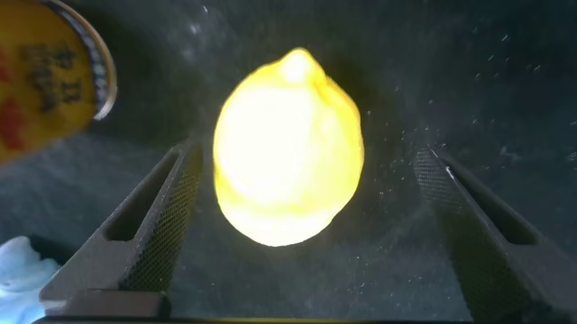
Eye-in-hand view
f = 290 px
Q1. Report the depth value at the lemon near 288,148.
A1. It's roughly 9.7 cm from the lens.

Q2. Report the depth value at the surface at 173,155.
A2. It's roughly 10.7 cm from the lens.

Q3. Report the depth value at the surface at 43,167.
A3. It's roughly 17.8 cm from the lens.

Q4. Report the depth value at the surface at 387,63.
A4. It's roughly 13.6 cm from the lens.

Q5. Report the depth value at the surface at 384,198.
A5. It's roughly 16.9 cm from the lens.

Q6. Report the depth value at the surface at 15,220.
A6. It's roughly 20.0 cm from the lens.

